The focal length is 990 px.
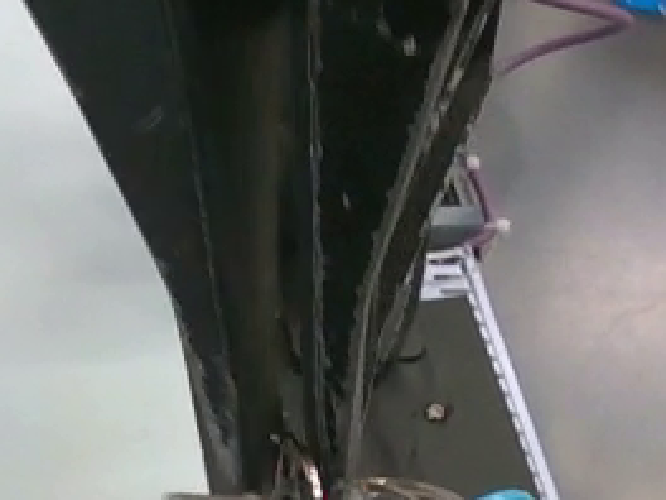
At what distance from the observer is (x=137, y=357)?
0.470 m

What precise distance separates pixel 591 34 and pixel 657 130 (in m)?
0.093

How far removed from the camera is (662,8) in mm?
766

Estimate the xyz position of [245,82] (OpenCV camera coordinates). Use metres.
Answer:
(-0.010, -0.019, 0.117)

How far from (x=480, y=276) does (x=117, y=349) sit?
0.674 ft

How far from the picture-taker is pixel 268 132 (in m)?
0.123

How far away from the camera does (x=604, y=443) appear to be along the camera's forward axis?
50.1 centimetres

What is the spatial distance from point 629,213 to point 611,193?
0.018m

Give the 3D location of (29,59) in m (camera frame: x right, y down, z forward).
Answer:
(-0.172, -0.106, 0.575)

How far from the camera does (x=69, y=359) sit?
46.0 centimetres

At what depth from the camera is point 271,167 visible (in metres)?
0.125

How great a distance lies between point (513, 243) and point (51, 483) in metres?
0.294

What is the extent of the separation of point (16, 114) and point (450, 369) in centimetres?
27.1

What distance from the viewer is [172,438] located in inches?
17.62

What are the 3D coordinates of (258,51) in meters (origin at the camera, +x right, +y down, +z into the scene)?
(-0.009, -0.022, 0.117)

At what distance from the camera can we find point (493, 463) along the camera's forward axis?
1.559ft

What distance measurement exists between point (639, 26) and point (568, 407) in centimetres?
35.4

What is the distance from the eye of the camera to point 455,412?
48.8cm
